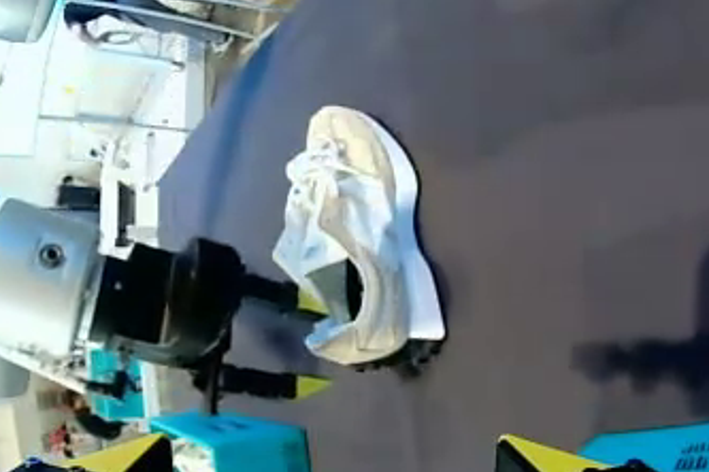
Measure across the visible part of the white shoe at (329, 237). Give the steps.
Actual size ≈ 13.6 cm
Edge pixels: (276, 248), (414, 222)
Size in pixels = √((414 - 276)² + (248 - 222)²) = 140 px
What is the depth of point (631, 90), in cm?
26.2
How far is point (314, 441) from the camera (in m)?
0.583
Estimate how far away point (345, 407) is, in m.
0.530
